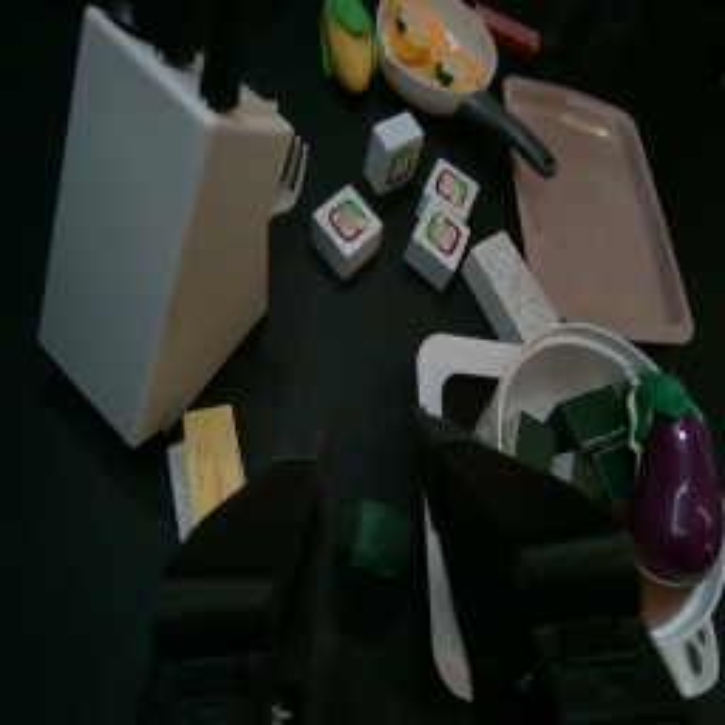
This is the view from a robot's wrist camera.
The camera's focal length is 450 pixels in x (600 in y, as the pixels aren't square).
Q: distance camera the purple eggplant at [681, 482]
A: 7.8 inches
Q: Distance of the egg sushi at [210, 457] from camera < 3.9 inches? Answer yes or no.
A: no
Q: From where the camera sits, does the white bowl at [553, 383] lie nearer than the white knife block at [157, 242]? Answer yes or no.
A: no
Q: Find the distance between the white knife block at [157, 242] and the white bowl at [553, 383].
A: 7.9 inches
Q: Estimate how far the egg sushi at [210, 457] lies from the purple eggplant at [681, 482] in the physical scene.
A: 8.5 inches
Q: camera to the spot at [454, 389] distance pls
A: 10.3 inches
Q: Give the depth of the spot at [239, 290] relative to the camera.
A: 9.2 inches
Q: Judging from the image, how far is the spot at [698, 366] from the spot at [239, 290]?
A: 13.3 inches
